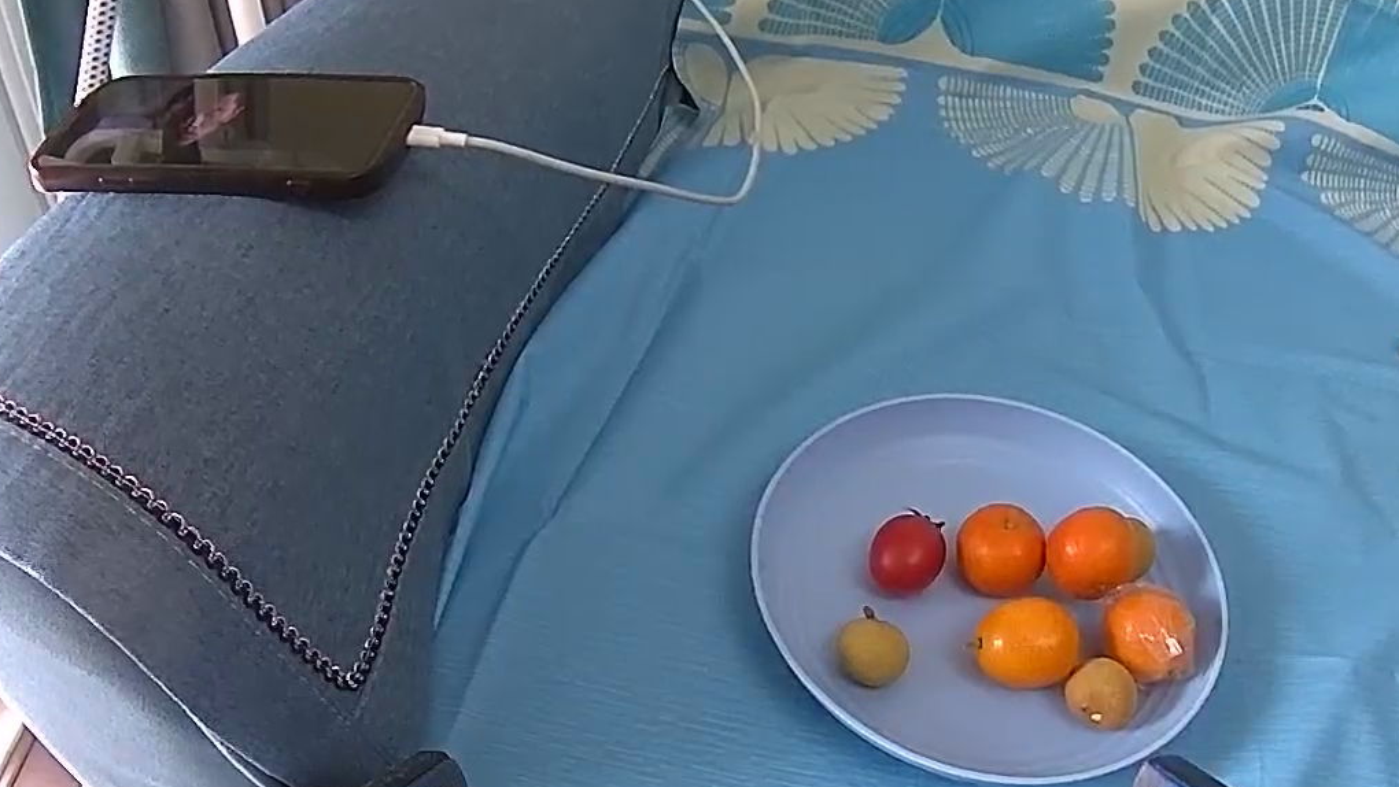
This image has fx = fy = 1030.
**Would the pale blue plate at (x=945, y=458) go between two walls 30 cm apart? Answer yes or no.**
Yes.

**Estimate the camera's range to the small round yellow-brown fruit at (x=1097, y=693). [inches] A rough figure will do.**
Approx. 14 in.

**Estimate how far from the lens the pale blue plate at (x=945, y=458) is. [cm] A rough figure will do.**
Approx. 46 cm.

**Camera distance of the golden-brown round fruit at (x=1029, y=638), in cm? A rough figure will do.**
Approx. 37 cm.

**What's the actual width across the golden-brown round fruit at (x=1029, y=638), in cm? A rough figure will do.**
Approx. 4 cm.

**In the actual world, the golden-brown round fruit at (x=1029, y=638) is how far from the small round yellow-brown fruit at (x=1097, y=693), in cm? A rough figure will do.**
Approx. 3 cm.

